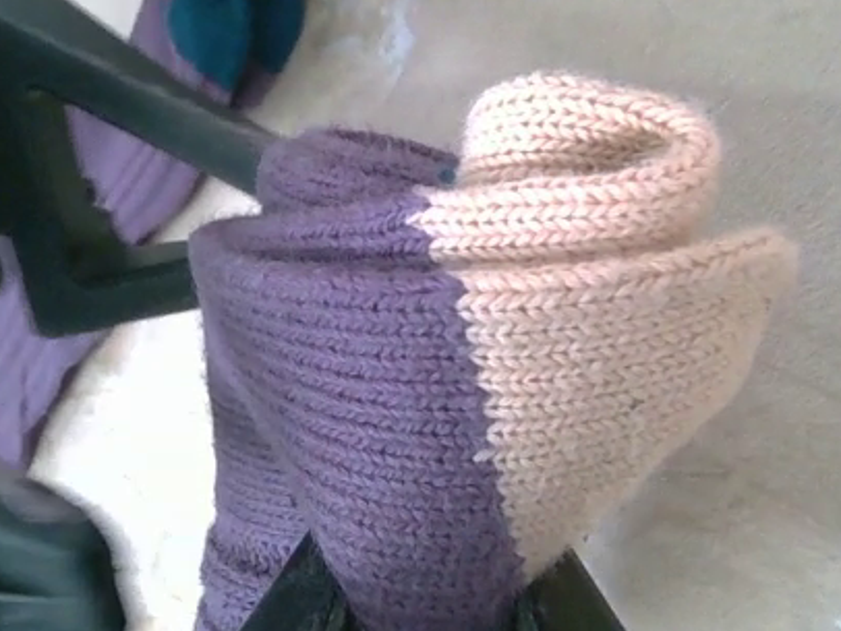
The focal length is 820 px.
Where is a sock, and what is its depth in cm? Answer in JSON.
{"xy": [458, 352], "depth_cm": 6.0}
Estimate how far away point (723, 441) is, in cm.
14.1
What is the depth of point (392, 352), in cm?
6.1
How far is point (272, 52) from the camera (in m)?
0.240
